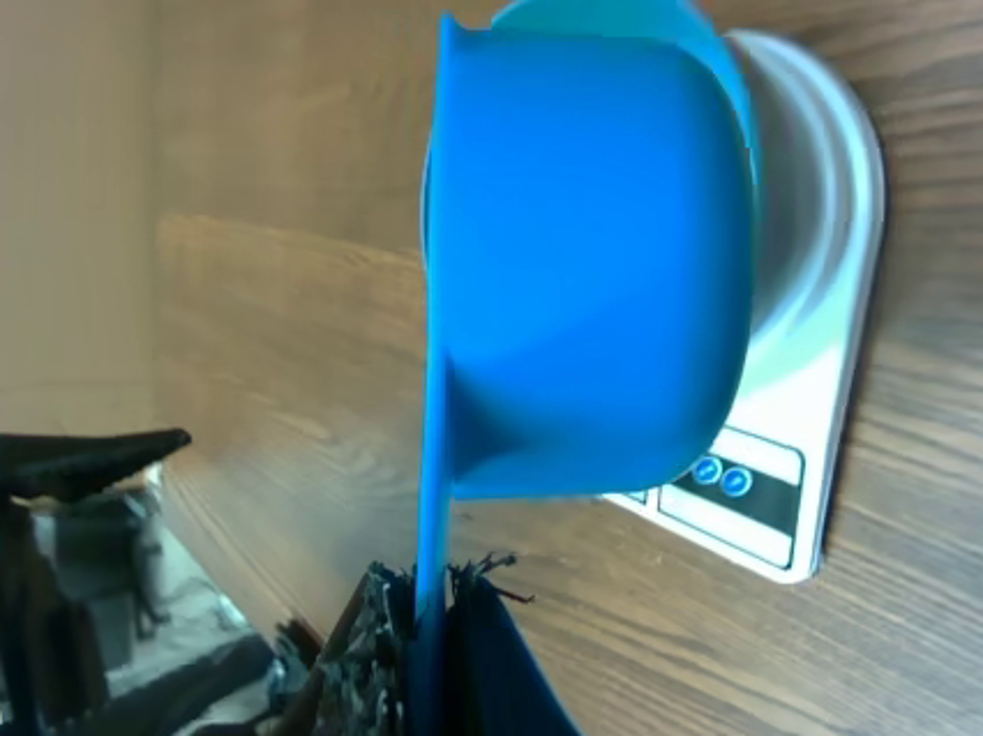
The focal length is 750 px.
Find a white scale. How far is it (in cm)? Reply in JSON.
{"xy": [744, 506], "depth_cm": 31.9}
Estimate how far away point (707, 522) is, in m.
0.336
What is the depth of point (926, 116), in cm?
26.9
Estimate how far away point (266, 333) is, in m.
0.726
